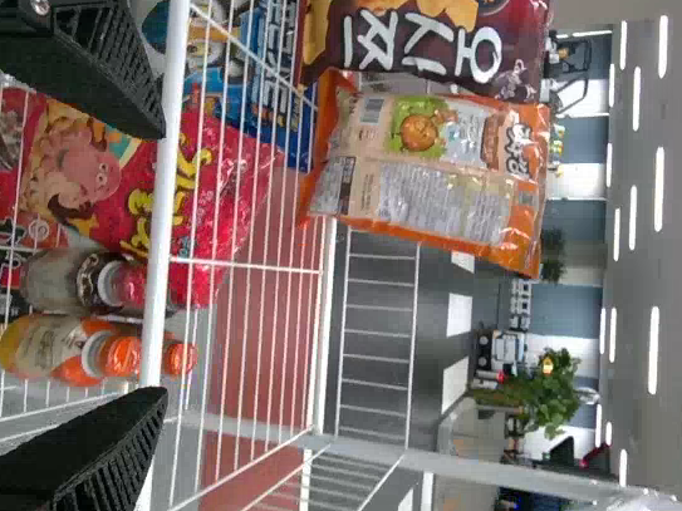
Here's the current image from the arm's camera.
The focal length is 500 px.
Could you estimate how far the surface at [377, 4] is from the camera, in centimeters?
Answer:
43.5
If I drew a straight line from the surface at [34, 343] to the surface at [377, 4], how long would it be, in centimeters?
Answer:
44.1
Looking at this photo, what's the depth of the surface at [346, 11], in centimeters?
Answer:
43.9
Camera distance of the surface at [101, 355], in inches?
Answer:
18.1
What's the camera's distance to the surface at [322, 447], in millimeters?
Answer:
519
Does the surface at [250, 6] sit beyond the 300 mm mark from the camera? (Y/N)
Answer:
Y.
